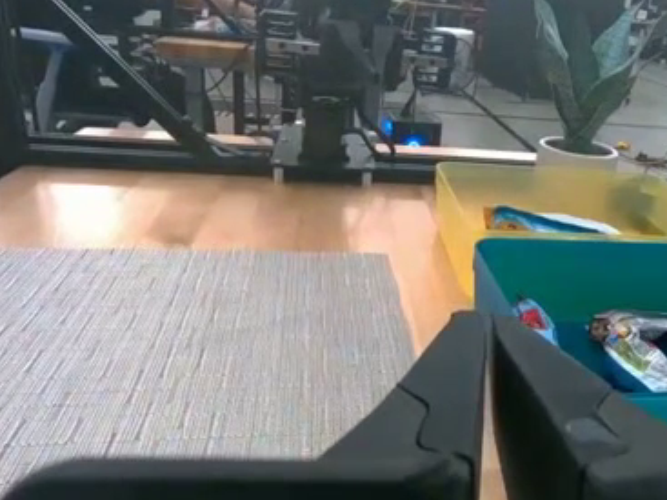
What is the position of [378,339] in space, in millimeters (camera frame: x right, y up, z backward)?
(34, -64, -425)

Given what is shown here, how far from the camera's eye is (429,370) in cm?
7.8

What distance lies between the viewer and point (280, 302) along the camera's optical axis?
0.468 metres

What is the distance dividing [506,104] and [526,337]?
5.598 m

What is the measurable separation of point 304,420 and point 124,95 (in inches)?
19.99

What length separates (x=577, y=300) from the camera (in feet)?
1.451

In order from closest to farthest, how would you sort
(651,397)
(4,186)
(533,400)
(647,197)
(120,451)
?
(533,400) < (651,397) < (120,451) < (647,197) < (4,186)

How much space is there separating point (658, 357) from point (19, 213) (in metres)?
0.577

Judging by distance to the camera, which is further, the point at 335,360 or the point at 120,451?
the point at 335,360

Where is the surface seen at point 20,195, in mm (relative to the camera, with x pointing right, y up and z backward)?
(-314, 56, -657)

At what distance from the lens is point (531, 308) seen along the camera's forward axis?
0.405 meters

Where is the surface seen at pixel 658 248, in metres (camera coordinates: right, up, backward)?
(0.257, 0.002, -0.430)

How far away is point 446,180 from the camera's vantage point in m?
0.564

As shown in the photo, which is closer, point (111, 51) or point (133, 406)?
point (133, 406)

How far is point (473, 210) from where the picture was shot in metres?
0.639

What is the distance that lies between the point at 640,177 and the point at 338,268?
0.360 meters

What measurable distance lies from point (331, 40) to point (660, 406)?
44.7 centimetres

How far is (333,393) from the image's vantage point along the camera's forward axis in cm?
36.7

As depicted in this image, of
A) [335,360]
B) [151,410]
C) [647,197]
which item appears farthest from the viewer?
[647,197]

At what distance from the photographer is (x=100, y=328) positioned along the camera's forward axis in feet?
1.412

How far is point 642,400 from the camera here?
25.7cm

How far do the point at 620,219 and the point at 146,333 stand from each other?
1.647 feet

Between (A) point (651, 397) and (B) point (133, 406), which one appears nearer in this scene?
(A) point (651, 397)
